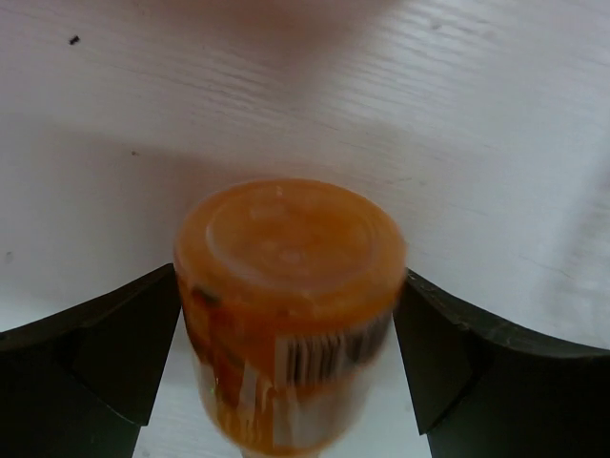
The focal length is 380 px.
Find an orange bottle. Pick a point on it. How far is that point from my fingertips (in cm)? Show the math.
Where the fingertips would meet: pixel (284, 274), depth: about 14.9 cm
Orange bottle: pixel (291, 271), depth: about 10.9 cm
Forward = object depth - fingertip depth = 10.9 - 14.9 = -4.0 cm
Right of the fingertips: about 0.3 cm
Down from the fingertips: about -0.5 cm
Distance = sqrt(forward^2 + right^2 + down^2) = sqrt((-4.0)^2 + 0.3^2 + (-0.5)^2) = 4.0 cm
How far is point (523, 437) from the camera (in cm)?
6.5
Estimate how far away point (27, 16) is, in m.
0.123
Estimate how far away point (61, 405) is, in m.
0.076
